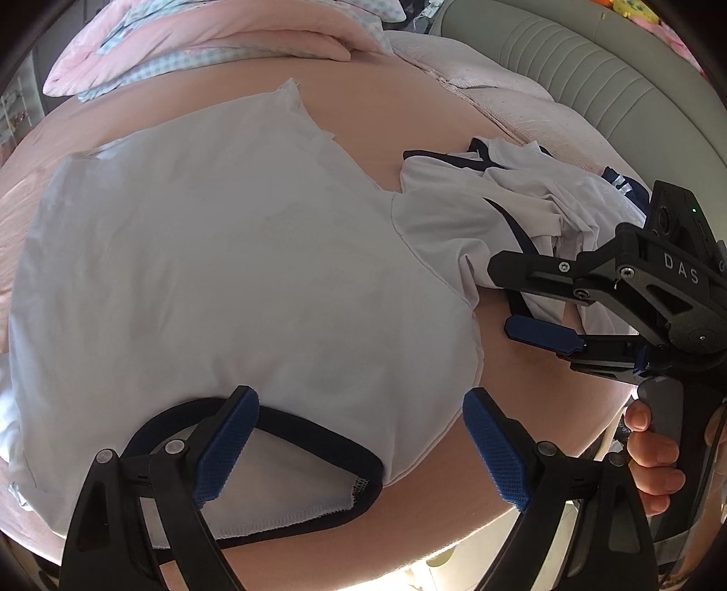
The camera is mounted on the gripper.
**quick q: point (388, 207) farther from cam than point (238, 239)? Return a boolean.**
true

**Camera distance of point (497, 391)? Round it.**
0.16 m

**For this image, determine the depth of point (405, 396). Round it.**
0.13 m

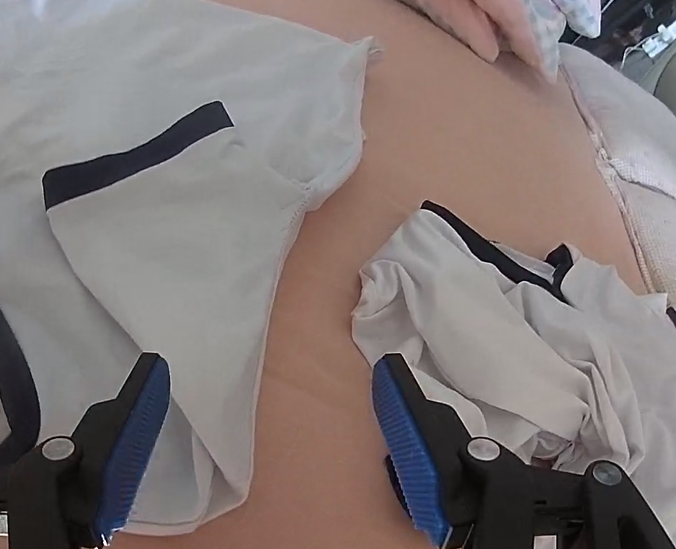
**quick q: point (261, 68) farther from cam than point (188, 311)? Return a boolean.**
true

**Camera distance of point (439, 351)? Round it.**
0.21 m

**For this image, determine the depth of point (613, 42). Round it.**
1.60 m

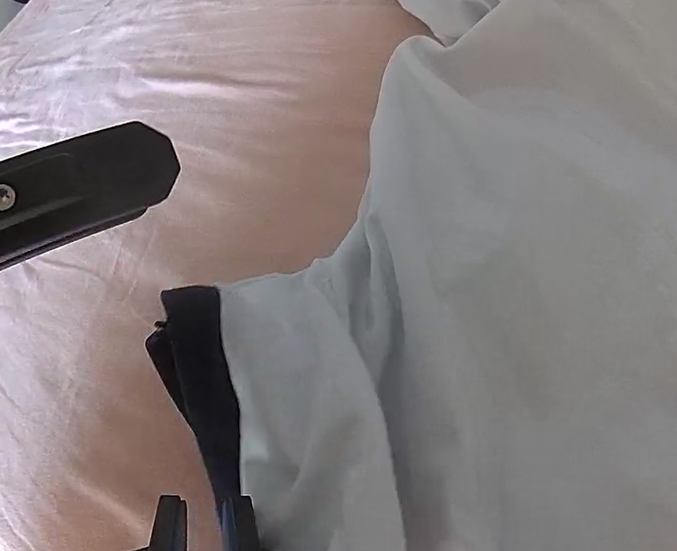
**quick q: point (213, 126) farther from cam than point (361, 534)? Return a boolean.**
true

**Camera distance of point (231, 162)? Round it.**
0.25 m

**For this image, determine the depth of point (181, 207). Round it.**
0.24 m

